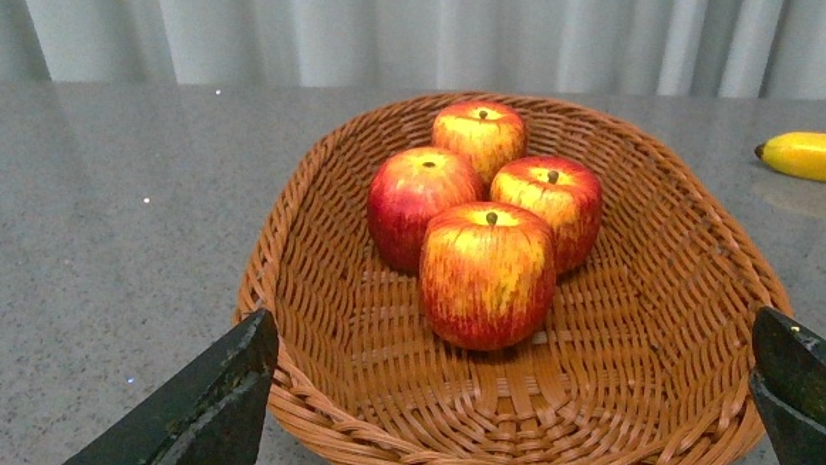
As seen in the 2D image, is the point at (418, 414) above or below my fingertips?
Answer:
below
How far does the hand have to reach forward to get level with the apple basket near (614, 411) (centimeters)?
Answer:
around 9.2cm
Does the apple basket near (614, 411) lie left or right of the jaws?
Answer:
right
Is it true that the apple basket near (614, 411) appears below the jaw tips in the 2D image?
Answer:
yes
